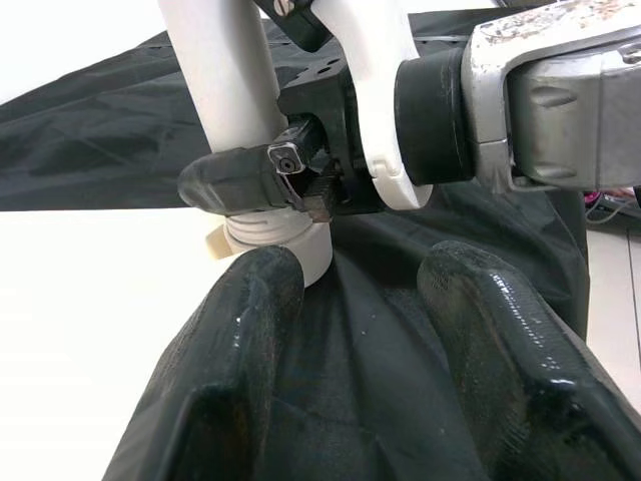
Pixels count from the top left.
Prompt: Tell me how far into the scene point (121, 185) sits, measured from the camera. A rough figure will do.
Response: Looks like 11 inches.

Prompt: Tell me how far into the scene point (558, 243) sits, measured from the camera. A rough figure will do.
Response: Looks like 9 inches.

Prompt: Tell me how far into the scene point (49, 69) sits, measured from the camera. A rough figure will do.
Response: Looks like 20 inches.

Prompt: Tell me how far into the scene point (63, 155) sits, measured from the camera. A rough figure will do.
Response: Looks like 12 inches.

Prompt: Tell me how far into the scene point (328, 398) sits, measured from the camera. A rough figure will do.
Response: Looks like 7 inches.

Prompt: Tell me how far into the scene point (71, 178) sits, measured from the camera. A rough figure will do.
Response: Looks like 12 inches.

